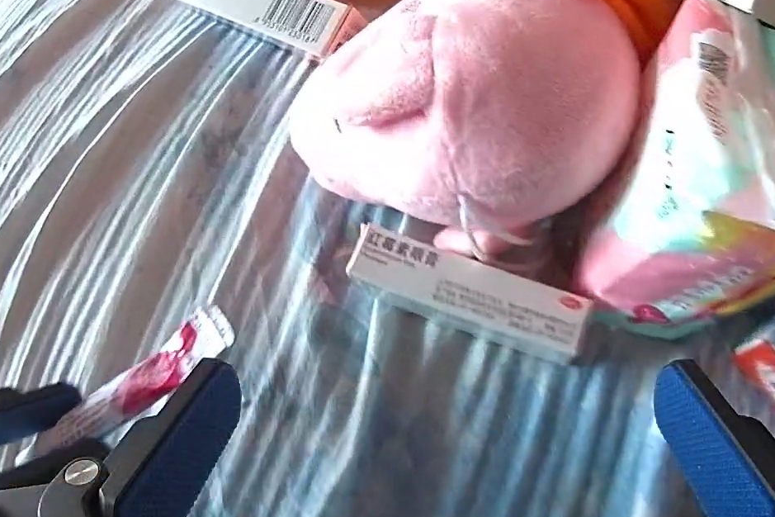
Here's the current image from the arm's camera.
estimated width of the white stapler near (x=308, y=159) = can't see any white stapler
